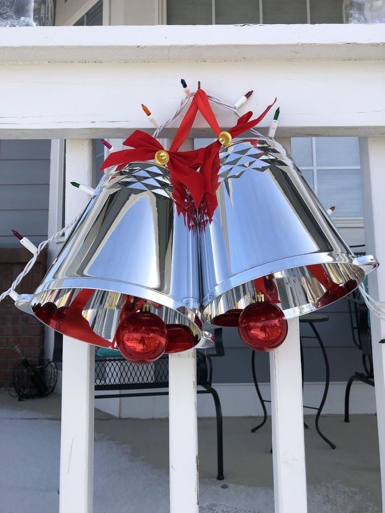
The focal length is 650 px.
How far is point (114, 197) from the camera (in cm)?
77.5
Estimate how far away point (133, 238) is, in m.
0.74
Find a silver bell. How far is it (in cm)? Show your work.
Location: (125, 264)
Edges: (87, 341), (167, 171)
Span in pixels = √((167 - 87)² + (341 - 171)²) = 188 px
Physical span ≈ 22.1 cm
Distance from the camera = focal length · physical span / span in pixels = 650 · 22.1 / 188 = 76.4 cm
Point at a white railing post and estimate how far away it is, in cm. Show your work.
Location: (182, 434)
Edges: (182, 352), (184, 512)
Span in pixels = √((184 - 182)² + (512 - 352)²) = 160 px
Physical span ≈ 20.9 cm
Distance from the camera = focal length · physical span / span in pixels = 650 · 20.9 / 160 = 84.9 cm
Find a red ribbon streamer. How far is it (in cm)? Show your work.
Location: (187, 159)
Edges: (100, 169), (276, 100)
Span in pixels = √((276 - 100)² + (169 - 100)²) = 189 px
Physical span ≈ 23.6 cm
Distance from the camera = focal length · physical span / span in pixels = 650 · 23.6 / 189 = 81.2 cm
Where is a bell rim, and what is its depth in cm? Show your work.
Location: (268, 270)
Edges: (202, 303), (374, 258)
Span in pixels = √((374 - 202)² + (303 - 258)²) = 178 px
Physical span ≈ 20.1 cm
Distance from the camera = focal length · physical span / span in pixels = 650 · 20.1 / 178 = 73.4 cm
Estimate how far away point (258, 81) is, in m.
0.88
